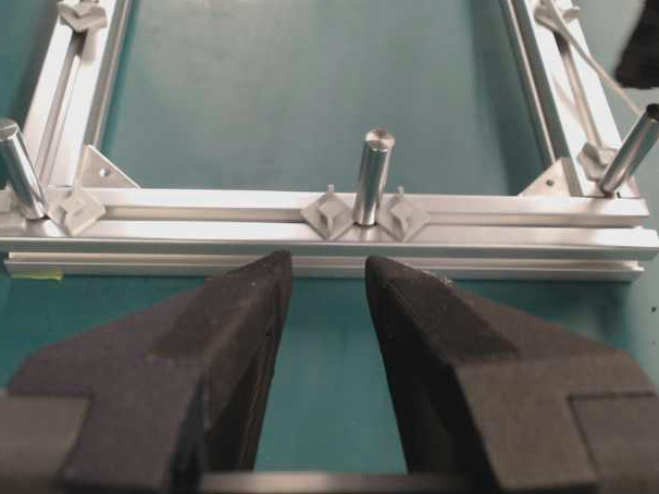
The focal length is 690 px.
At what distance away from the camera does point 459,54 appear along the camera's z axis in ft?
1.41

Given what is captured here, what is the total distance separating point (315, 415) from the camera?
29.5 centimetres

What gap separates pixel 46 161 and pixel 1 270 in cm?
5.6

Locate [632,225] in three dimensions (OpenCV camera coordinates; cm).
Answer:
(14.8, -1.0, 34.1)

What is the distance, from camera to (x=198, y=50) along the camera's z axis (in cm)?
41.4

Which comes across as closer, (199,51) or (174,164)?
(174,164)

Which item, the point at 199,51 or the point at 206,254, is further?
the point at 199,51

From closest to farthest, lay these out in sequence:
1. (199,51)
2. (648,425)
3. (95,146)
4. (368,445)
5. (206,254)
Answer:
1. (648,425)
2. (368,445)
3. (206,254)
4. (95,146)
5. (199,51)

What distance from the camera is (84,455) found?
65 millimetres

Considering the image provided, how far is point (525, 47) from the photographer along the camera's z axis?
41.7 cm

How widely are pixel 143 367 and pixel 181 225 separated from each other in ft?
0.80

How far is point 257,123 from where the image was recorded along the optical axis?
1.264 feet

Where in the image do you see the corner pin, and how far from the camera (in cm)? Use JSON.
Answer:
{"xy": [633, 146], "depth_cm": 31.4}

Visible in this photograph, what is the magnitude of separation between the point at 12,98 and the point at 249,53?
13.8cm

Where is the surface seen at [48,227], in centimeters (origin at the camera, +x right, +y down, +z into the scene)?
(-12.4, -0.8, 30.1)

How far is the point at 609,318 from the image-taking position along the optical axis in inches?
13.18

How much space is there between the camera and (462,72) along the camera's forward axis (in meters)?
0.42
